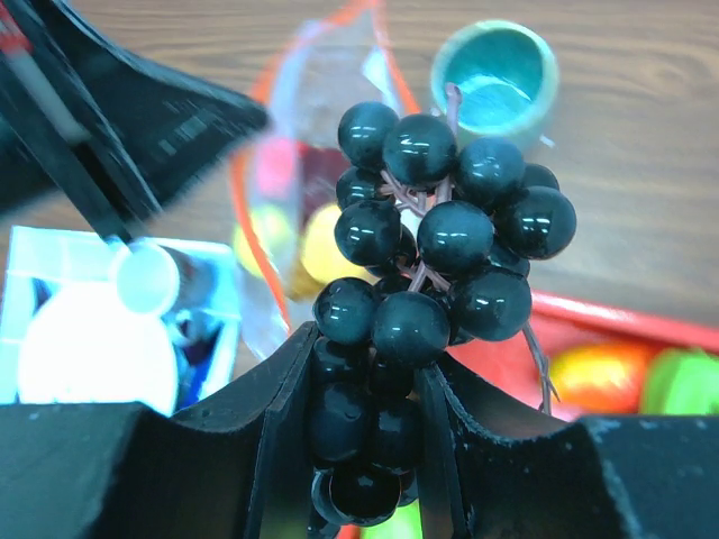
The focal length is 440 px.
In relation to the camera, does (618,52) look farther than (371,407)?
Yes

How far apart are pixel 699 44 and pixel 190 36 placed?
1.705 feet

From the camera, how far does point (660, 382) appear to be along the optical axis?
1.062ft

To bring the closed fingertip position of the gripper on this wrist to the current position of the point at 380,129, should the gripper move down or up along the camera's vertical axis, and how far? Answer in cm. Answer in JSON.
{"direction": "up", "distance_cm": 5.6}

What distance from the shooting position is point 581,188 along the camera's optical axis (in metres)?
0.410

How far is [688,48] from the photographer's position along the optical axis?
397 millimetres

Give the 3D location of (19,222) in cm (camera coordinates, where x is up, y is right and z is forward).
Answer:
(6.6, -43.2, 54.0)

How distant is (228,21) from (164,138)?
0.385 metres

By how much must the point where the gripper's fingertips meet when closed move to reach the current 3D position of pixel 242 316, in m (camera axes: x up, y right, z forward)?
(-0.025, -0.134, 0.325)

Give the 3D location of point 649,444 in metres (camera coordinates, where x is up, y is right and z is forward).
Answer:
(-0.012, 0.020, 0.031)

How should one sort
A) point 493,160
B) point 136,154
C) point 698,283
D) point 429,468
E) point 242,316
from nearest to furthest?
point 429,468, point 493,160, point 136,154, point 698,283, point 242,316

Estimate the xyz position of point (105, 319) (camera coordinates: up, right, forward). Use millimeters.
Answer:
(-49, -299, 498)

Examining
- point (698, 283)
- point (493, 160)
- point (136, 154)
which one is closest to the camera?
point (493, 160)

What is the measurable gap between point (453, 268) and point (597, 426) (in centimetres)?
7.7

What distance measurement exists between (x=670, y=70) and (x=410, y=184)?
0.423 meters

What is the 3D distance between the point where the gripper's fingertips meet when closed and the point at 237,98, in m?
0.136

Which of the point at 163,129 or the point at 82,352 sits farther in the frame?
the point at 82,352

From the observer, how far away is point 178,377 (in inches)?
18.72

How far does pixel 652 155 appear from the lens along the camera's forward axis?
1.309ft

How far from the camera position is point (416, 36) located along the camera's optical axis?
0.448 meters

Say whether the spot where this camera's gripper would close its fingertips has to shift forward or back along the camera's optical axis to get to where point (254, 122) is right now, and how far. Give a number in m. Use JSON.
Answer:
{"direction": "forward", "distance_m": 0.073}

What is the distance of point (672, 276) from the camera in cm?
39.2

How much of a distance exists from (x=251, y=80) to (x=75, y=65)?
1.187ft

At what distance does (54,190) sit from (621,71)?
458mm

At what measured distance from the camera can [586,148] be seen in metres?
0.411

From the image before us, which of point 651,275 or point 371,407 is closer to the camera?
point 371,407

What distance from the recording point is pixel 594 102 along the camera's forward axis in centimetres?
41.1
